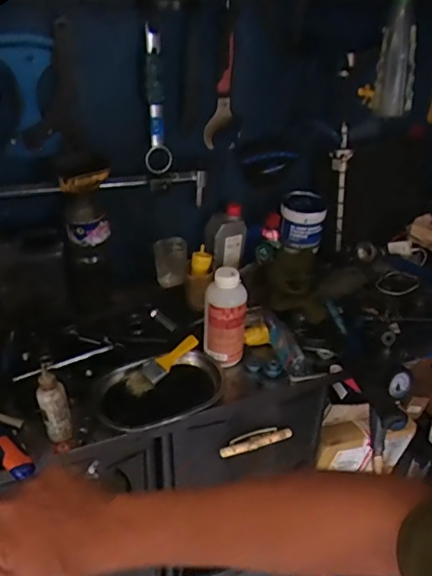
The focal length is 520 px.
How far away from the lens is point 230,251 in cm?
113.0

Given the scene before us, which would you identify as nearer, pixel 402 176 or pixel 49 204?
pixel 49 204

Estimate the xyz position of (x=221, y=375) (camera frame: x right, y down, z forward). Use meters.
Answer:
(0.010, 0.153, 0.899)

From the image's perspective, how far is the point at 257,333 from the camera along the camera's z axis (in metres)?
1.000

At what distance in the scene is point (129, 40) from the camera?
0.873 metres

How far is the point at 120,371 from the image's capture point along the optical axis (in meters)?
0.889

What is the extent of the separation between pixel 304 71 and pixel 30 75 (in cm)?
48.8

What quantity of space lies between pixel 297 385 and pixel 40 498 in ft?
1.839

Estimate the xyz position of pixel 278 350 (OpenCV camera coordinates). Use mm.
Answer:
(119, 118, 968)

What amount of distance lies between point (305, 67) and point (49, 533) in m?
0.878

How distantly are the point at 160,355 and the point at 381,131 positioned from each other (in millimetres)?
655

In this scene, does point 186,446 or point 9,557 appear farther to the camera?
point 186,446

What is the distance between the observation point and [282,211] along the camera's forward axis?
3.706ft

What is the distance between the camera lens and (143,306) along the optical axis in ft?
3.494

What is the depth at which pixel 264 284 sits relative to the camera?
41.06 inches

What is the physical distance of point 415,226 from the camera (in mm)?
1185

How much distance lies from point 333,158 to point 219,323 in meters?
0.476

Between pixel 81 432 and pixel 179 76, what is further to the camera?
pixel 179 76

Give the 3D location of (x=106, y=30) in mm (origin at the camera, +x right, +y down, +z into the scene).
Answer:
(-178, -419, 851)

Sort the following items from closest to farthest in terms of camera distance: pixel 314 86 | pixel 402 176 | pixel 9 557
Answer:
pixel 9 557 → pixel 314 86 → pixel 402 176

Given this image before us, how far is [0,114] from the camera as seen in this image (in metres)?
0.851

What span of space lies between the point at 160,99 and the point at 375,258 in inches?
23.32

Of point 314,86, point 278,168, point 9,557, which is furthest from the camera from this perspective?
point 278,168
